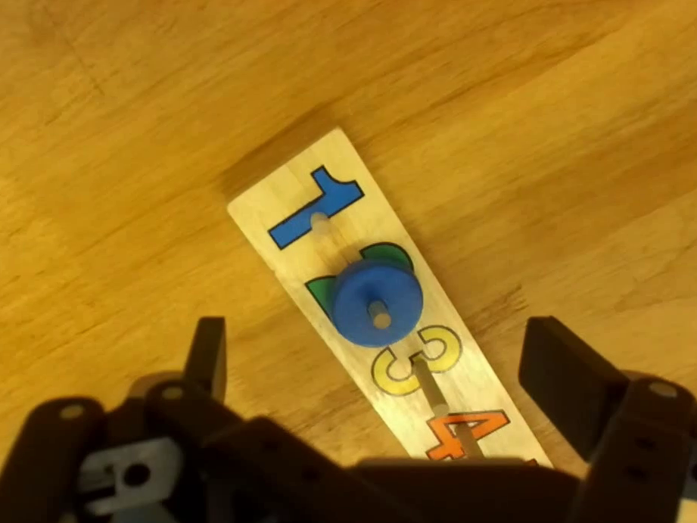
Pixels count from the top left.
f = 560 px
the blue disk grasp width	3.7 cm
